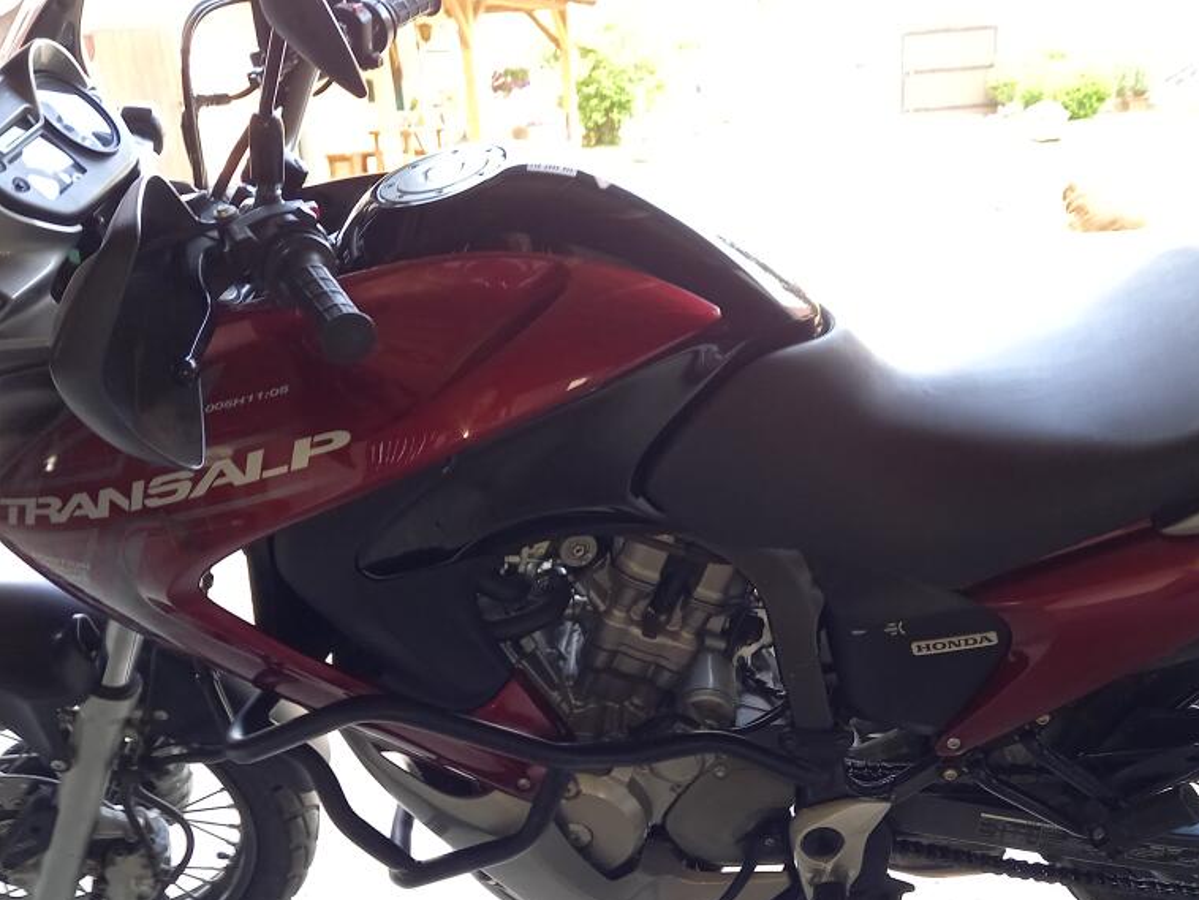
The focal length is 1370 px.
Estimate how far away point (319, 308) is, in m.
0.92
